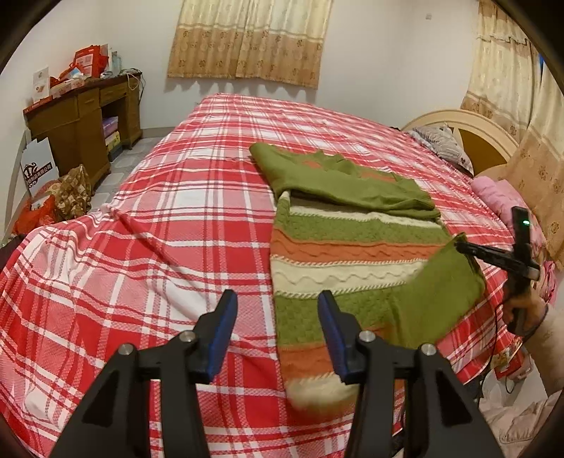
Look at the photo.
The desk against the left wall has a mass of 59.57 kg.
How much is the distance from the spot at [230, 188] to the spot at [321, 215]? Give it in cm. Answer in JSON.
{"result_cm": 14.1}

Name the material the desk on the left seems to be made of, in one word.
Wood

how far the spot at [335, 163] from the pillow near [441, 141]
Give it in cm. Answer in JSON.
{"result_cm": 144.4}

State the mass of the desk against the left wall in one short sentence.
The desk has a mass of 59.57 kg.

what is distance between the spot at [324, 218] and the spot at [207, 60]
Give it in cm. Answer in JSON.
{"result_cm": 216.2}

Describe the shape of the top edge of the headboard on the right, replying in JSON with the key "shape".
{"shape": "arched"}

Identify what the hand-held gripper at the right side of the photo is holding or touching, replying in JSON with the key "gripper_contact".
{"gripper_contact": "green end of the striped garment"}

